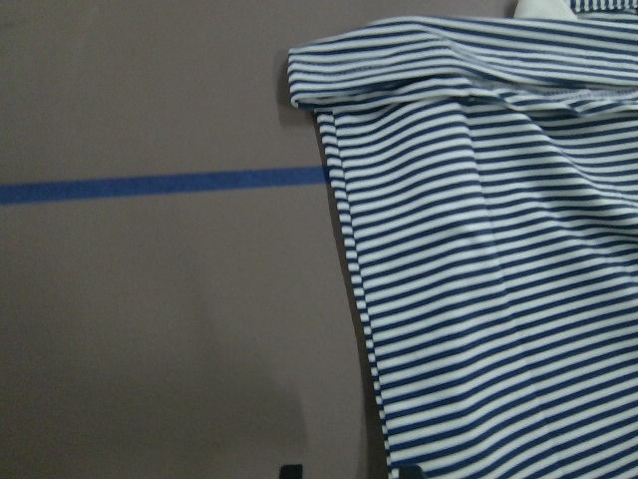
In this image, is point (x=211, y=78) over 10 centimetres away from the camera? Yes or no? Yes
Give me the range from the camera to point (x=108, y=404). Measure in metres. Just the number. 0.194
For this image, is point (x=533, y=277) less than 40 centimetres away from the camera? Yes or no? Yes
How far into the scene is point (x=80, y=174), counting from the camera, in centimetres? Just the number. 21.9
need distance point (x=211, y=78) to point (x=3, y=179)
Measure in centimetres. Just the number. 11.0
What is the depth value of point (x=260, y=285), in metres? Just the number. 0.218
